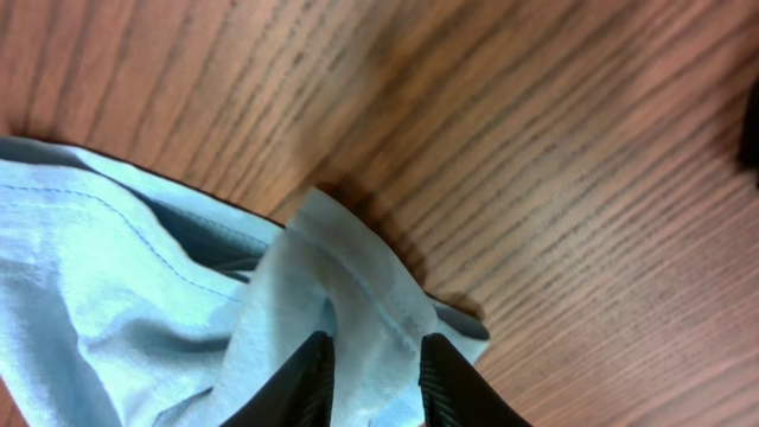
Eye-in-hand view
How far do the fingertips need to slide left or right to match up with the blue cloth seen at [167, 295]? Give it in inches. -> I'd say 3.0 in to the left.
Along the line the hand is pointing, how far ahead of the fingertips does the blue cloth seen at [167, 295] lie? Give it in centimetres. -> I'd say 4.0 cm.
